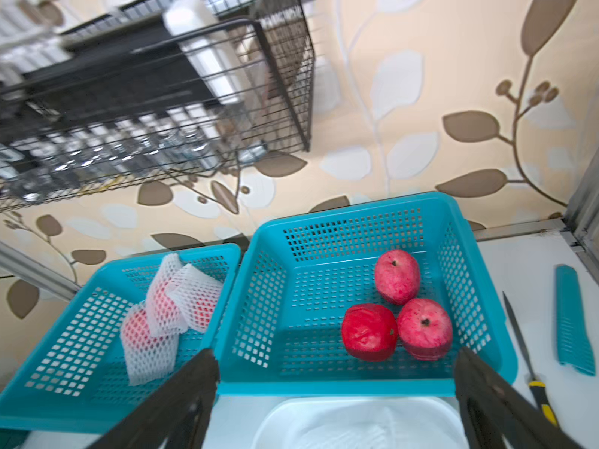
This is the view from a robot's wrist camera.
the bare round red-pink apple at <423, 318> measured width: 2.6 inches
the bare round red-pink apple at <423, 318> z distance from camera: 12.6 inches
distance the bare round red-pink apple at <423, 318> to the yellow-handled screwdriver at <538, 387>: 5.7 inches
